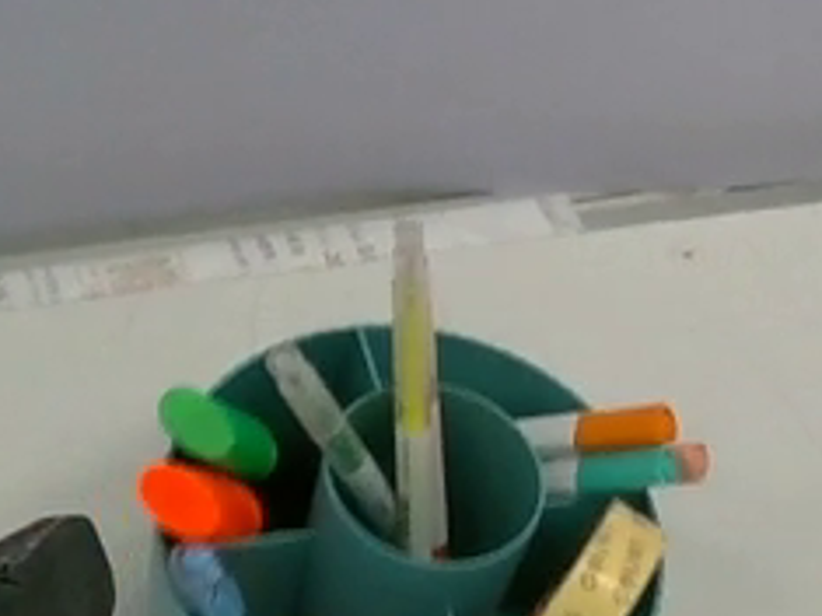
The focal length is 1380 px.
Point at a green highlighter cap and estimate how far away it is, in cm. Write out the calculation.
Location: (225, 439)
Edge pixels: (157, 407), (275, 460)
Span in pixels = √((275 − 157)² + (460 − 407)²) = 129 px
Physical span ≈ 3.7 cm
Distance = focal length × physical span / span in pixels = 1380 × 3.7 / 129 = 39.6 cm
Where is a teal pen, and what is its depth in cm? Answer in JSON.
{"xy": [662, 467], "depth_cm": 39.8}
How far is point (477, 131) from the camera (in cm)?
62.9
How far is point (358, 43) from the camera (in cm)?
56.4
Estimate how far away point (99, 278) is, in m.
0.556
